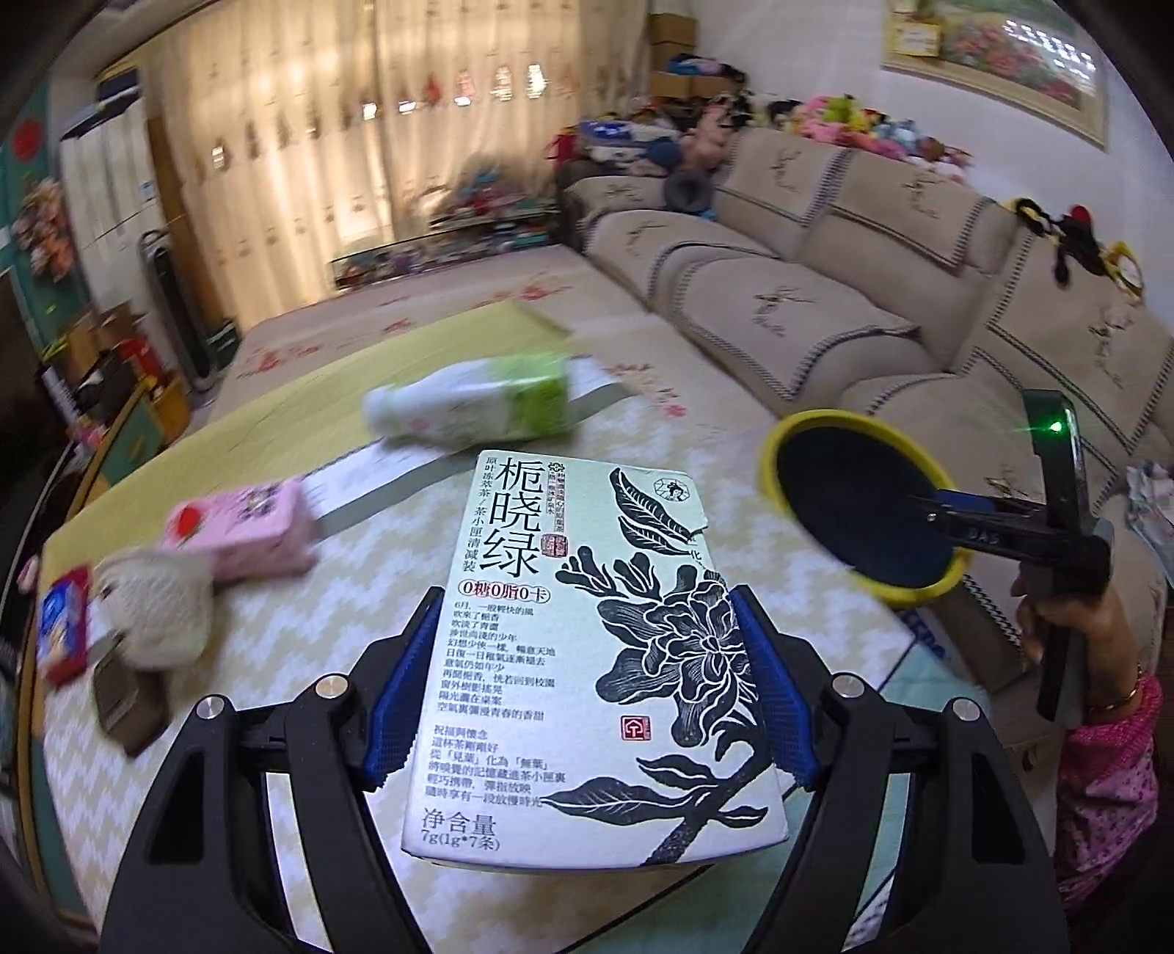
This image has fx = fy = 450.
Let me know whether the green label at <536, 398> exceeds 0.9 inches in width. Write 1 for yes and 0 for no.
1
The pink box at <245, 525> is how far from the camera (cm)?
~22.1 centimetres.
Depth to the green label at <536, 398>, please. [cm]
~29.3 centimetres.
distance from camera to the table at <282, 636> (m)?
~0.212 metres.
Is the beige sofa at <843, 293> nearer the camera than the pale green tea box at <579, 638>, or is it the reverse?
The pale green tea box.
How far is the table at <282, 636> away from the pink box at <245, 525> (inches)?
~2.8 inches.
